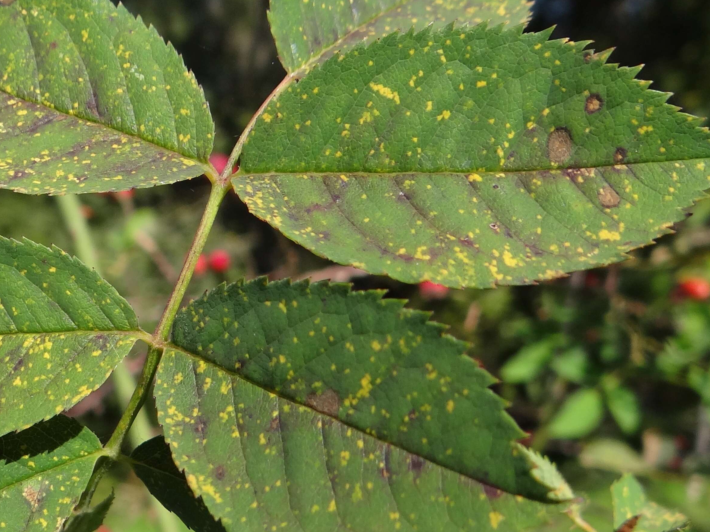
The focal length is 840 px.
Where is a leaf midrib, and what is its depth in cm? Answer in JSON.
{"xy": [507, 172], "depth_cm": 5.9}
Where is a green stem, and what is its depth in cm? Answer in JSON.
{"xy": [171, 310], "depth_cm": 6.0}
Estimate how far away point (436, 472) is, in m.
0.049
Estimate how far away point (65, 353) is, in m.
0.061
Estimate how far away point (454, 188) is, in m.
0.059
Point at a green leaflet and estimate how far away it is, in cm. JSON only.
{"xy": [474, 159], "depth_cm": 5.9}
